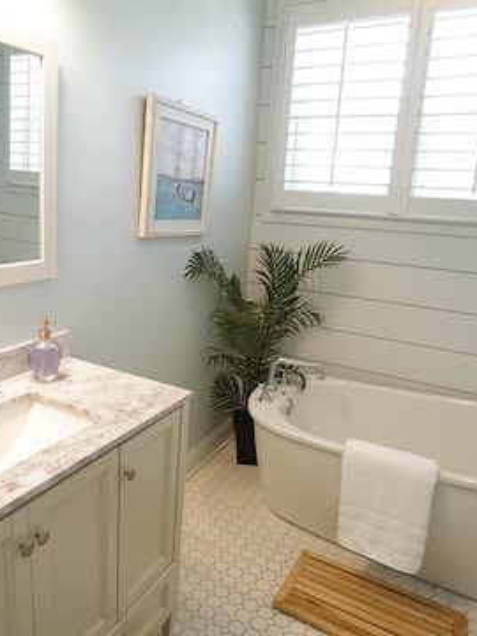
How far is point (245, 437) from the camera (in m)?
2.805
